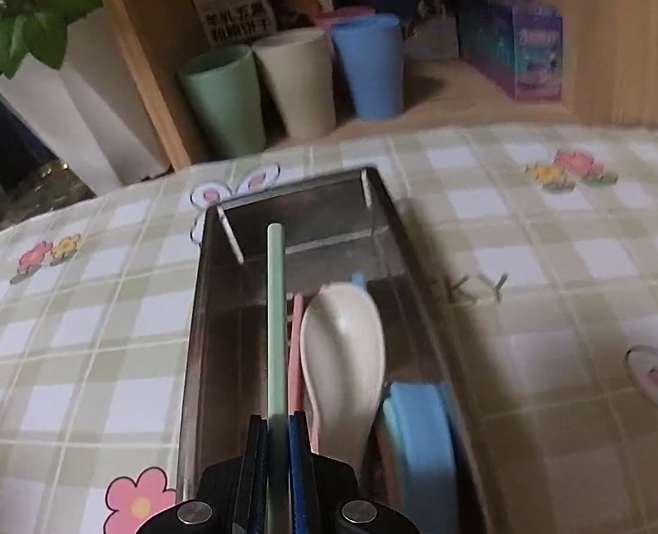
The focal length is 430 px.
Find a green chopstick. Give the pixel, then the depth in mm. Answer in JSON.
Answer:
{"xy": [275, 319], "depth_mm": 143}

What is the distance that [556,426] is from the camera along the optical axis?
0.149 m

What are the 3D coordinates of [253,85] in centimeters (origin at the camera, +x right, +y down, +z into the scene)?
(-6.4, -17.0, 36.7)

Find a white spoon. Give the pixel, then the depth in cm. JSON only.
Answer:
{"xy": [345, 346], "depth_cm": 16.8}

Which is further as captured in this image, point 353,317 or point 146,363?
point 146,363

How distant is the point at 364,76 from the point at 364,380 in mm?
334

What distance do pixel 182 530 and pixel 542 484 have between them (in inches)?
5.25

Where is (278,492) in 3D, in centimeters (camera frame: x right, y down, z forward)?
(-1.2, 6.0, 10.1)

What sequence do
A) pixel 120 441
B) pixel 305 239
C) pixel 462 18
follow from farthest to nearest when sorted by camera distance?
pixel 462 18 → pixel 305 239 → pixel 120 441

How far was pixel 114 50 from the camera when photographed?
12.30 inches

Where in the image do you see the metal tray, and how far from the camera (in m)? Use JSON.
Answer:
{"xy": [192, 367], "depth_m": 0.149}

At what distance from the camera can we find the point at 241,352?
0.196m

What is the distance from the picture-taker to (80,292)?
26.5 centimetres

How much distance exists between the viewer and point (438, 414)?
129 millimetres

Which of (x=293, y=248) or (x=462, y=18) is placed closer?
(x=293, y=248)

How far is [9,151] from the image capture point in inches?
20.79

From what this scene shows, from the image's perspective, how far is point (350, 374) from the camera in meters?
0.161

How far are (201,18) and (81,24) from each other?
215mm

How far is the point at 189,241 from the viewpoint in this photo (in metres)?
0.284

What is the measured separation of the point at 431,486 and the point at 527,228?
0.593 ft
